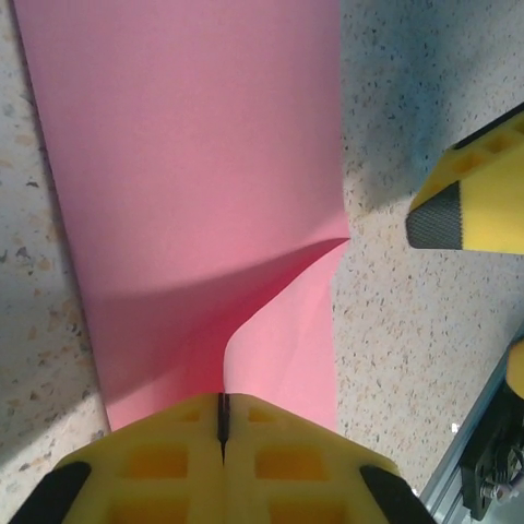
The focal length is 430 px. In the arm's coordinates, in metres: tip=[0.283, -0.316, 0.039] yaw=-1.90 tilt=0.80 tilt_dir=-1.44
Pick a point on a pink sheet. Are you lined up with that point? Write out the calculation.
Pink sheet: pixel (190, 111)
Spot straight below the gripper: (155, 378)
Error right in the image ≈ 0.011 m
Error up in the image ≈ 0.069 m
Image right, in the arm's axes = (cos(yaw), sin(yaw)) = (cos(-1.90), sin(-1.90)) = (-0.323, -0.946)
Image up, in the arm's axes = (-sin(yaw), cos(yaw)) = (0.946, -0.323)
Move = error right × image right + error up × image up = 0.011 × (-0.323, -0.946) + 0.069 × (0.946, -0.323) = (0.062, -0.033) m
Goal = tip + move = (0.283, -0.316) + (0.062, -0.033) = (0.345, -0.349) m
Distance to move = √(0.062² + (-0.033)²) = 0.070 m
Lined up (within 0.02 m)? 0.070 ≥ 0.02, so no
